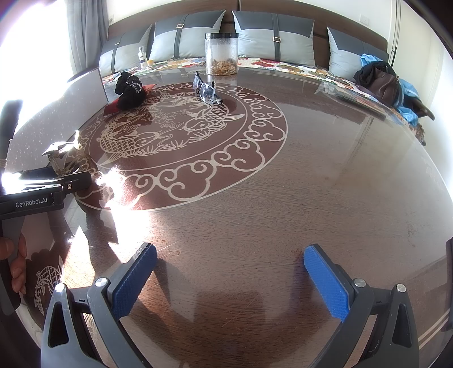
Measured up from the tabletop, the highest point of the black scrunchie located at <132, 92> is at 61 millimetres.
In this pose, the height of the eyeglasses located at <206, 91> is 26 millimetres.
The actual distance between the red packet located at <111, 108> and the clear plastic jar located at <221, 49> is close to 282 millimetres.
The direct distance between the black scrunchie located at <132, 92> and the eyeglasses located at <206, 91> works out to 131 millimetres.
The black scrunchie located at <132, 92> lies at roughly 226 millimetres from the camera.
